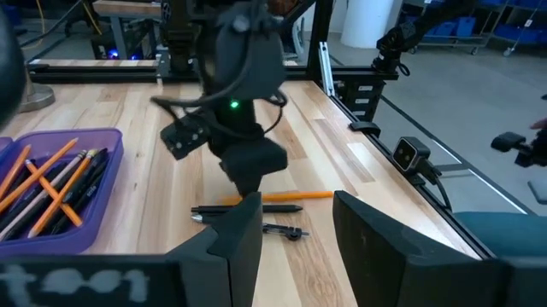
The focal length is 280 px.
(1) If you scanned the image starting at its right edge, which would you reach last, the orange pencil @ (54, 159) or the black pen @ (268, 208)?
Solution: the orange pencil
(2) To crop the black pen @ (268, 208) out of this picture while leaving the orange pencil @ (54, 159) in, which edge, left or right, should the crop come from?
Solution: right
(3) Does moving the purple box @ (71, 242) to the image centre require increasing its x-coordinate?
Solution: yes
